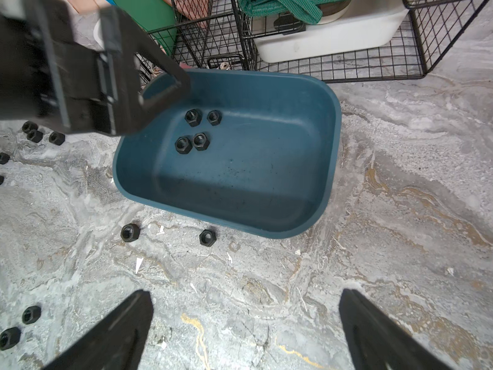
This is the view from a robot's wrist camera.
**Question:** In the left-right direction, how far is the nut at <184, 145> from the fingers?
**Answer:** Left: 0.097 m

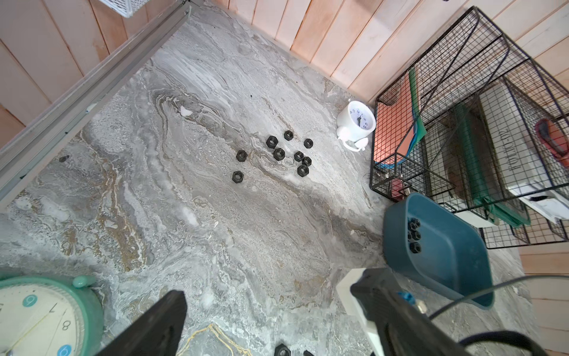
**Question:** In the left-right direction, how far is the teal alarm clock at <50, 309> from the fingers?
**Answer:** Left: 0.223 m

